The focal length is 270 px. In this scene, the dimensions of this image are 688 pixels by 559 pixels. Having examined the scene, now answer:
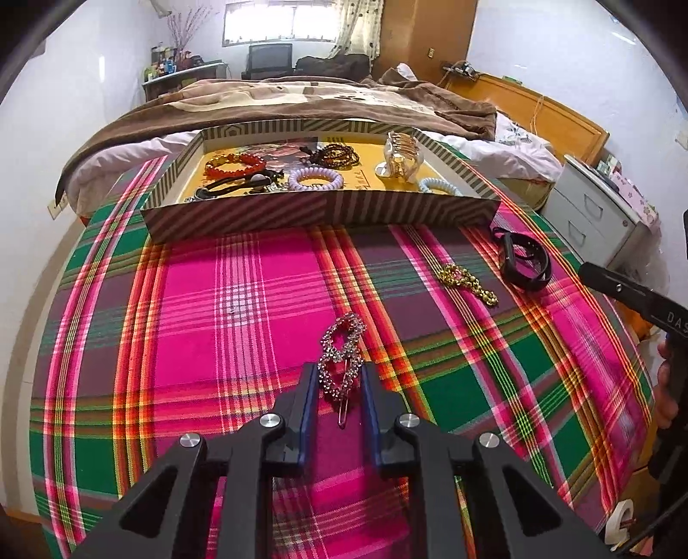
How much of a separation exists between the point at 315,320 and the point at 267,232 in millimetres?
88

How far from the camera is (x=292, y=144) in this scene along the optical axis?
0.317 meters

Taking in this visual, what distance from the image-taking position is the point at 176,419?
0.104 meters

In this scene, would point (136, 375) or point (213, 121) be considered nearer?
point (136, 375)

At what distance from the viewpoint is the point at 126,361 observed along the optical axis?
4.55 inches

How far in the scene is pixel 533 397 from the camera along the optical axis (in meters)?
0.128

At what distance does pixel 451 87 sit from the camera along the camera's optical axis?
150.4cm

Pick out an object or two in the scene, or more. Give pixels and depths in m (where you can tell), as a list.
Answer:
- plaid cloth (241, 301): 0.153 m
- gold bead chain (468, 283)
- black band (523, 260)
- striped tray (318, 213): 0.193 m
- rhinestone hair clip (341, 359): 0.136 m

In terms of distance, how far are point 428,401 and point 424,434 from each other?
0.061m

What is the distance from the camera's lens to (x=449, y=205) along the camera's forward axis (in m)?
0.208

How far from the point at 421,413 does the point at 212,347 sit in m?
0.116

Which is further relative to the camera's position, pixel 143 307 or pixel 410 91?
pixel 410 91

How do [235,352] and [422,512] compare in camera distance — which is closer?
[422,512]

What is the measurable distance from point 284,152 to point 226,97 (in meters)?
0.764

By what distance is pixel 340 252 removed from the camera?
0.189m

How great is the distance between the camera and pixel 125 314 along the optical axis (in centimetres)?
13.4

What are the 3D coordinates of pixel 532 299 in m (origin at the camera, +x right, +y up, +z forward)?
(0.165, 0.002, 0.184)

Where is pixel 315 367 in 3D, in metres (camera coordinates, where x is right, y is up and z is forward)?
(-0.011, -0.029, 0.111)
